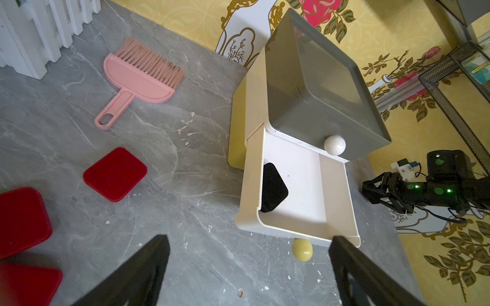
Operator: I need to point straight at the yellowish knob. How much left/right, how much up/down?
Options: 78 mm right, then 139 mm down | 78 mm right, then 139 mm up | 78 mm left, then 139 mm up | 78 mm left, then 139 mm down
Robot: 78 mm right, then 139 mm down
Operator: how far is the red brooch boxes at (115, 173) off the gripper centerline, left or right?
Options: 183 mm left | 183 mm right
Robot: 183 mm left
Operator: what sideways move puts the gripper in line with the pink brush?
Options: 202 mm left | 202 mm right
Robot: 202 mm left
